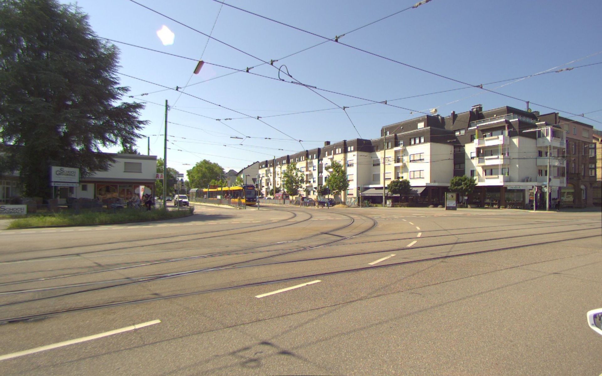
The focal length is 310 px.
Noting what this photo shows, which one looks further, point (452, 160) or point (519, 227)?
point (452, 160)

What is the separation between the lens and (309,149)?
74.3m

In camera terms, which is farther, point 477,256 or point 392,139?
point 392,139

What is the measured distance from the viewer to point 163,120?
33.6 meters

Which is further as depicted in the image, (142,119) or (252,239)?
(142,119)

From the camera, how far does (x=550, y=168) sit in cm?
4989

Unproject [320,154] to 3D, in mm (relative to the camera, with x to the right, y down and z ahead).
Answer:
(3986, -7833, 70611)

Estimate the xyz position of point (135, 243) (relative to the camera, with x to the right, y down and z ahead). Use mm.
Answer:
(-5324, 1623, 9816)

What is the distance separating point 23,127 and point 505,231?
36.1m

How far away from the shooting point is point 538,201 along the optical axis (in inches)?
1889

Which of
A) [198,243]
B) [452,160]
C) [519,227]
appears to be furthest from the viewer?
[452,160]

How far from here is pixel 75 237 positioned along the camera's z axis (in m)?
11.0

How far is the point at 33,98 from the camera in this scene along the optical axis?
21909 mm

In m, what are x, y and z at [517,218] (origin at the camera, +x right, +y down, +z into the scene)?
(14.83, 1.86, 21.35)

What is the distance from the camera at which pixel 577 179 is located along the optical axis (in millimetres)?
54973

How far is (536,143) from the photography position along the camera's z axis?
46.3 meters

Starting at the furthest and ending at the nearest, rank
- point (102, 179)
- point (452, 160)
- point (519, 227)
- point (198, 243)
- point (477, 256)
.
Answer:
point (452, 160)
point (102, 179)
point (519, 227)
point (198, 243)
point (477, 256)

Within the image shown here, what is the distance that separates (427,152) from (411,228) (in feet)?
129

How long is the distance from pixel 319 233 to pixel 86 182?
140ft

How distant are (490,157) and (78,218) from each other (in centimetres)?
4942

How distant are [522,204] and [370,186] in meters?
23.6

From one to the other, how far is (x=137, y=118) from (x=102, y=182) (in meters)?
19.7

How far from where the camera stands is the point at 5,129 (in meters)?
25.3
